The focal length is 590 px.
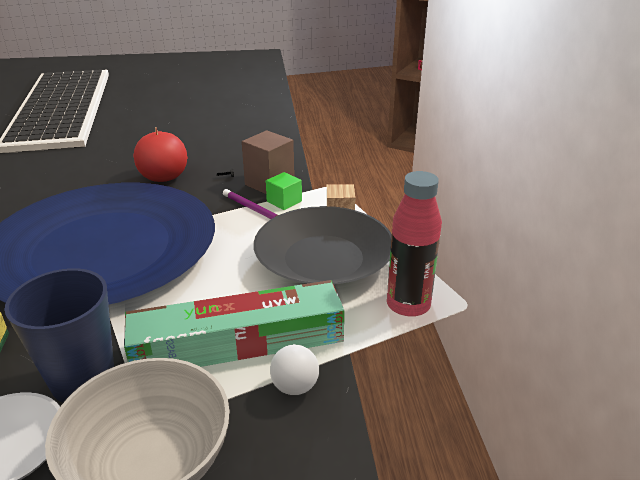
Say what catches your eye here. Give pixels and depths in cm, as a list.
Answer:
- plate (107,237): 70.3 cm
- block (266,158): 76.8 cm

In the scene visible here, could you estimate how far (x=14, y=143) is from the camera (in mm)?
907

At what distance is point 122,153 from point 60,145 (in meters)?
0.10

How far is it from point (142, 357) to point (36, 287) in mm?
105

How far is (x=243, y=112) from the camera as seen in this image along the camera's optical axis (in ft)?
3.45

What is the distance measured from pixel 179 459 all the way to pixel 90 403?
3.22 inches

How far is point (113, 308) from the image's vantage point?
60.0 centimetres

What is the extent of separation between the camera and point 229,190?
0.81m

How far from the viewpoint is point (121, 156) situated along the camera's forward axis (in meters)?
0.90

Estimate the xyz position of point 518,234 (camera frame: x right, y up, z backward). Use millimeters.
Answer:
(329, 9, -980)

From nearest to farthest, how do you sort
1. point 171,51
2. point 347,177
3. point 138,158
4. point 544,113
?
point 138,158
point 544,113
point 347,177
point 171,51

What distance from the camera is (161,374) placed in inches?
18.82

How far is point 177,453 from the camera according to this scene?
45.1cm

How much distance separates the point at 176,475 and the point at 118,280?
260mm

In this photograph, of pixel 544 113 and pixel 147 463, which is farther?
pixel 544 113

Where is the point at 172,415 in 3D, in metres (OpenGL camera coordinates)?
(-0.119, -0.141, -0.476)

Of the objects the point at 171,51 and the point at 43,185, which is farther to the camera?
the point at 171,51

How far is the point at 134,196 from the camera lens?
2.527 feet
